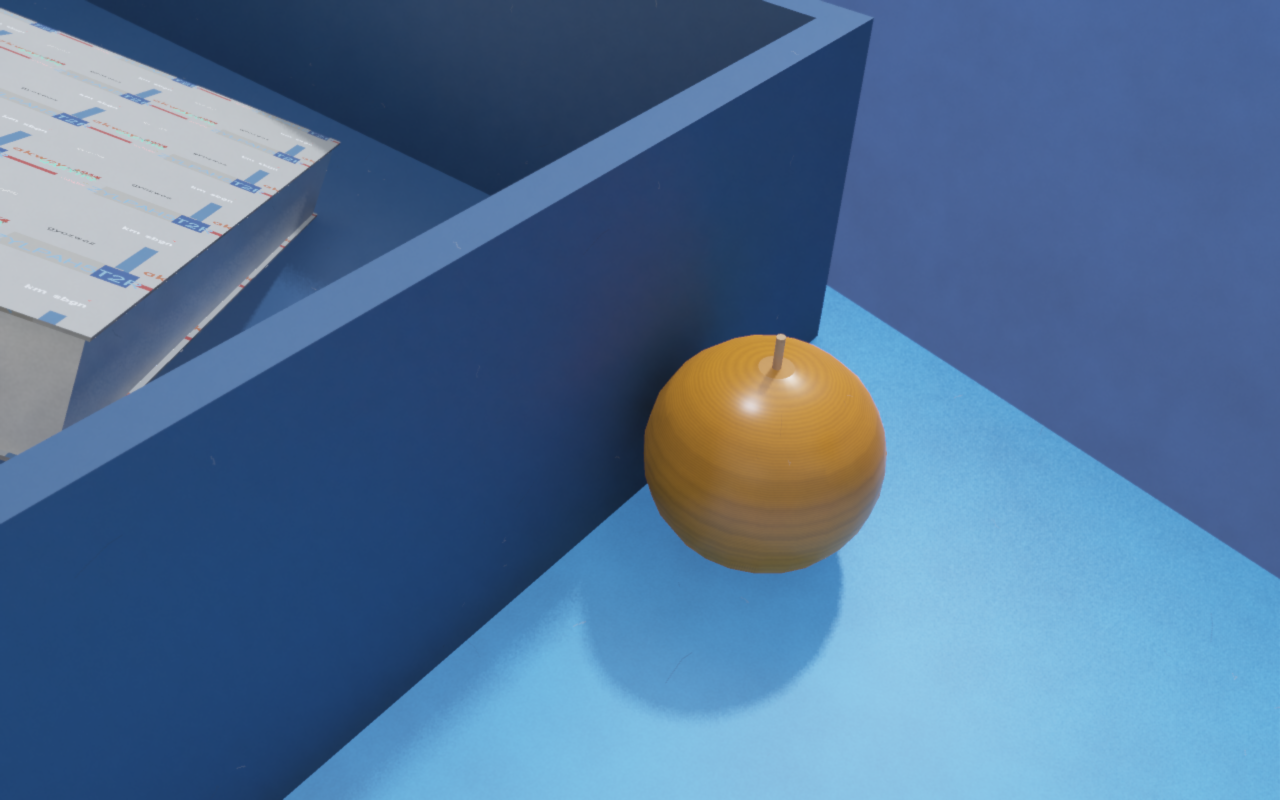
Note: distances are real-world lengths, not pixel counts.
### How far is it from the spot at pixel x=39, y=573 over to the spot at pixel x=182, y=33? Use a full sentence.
In the real scene, the spot at pixel x=39, y=573 and the spot at pixel x=182, y=33 are separated by 45.8 centimeters, point to point.

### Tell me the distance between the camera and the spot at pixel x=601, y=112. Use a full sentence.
Measured from the camera, the spot at pixel x=601, y=112 is 41.7 centimeters away.

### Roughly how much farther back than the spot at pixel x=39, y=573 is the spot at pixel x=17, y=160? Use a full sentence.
Depth-wise, the spot at pixel x=17, y=160 exceeds the spot at pixel x=39, y=573 by 10.6 centimeters.

